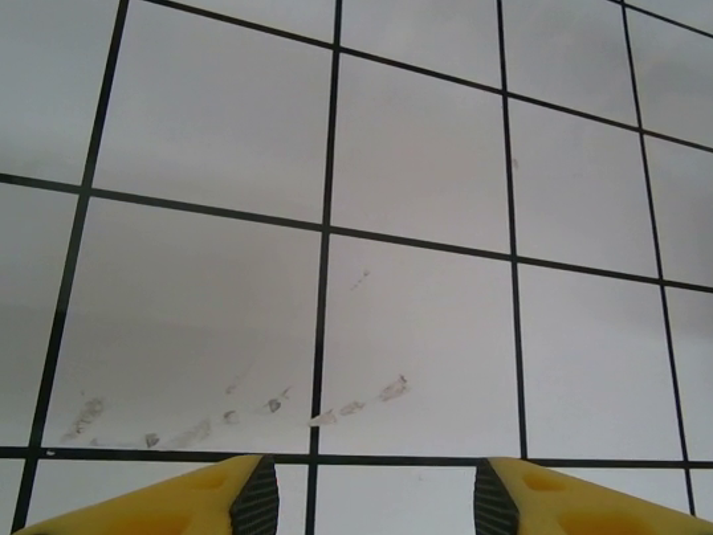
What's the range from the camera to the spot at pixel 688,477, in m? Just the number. 0.262
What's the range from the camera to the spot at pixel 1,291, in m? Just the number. 0.193
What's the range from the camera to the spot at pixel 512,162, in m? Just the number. 0.287
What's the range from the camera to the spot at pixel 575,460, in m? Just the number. 0.245
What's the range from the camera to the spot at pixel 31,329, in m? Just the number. 0.192
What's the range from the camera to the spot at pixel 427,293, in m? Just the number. 0.247
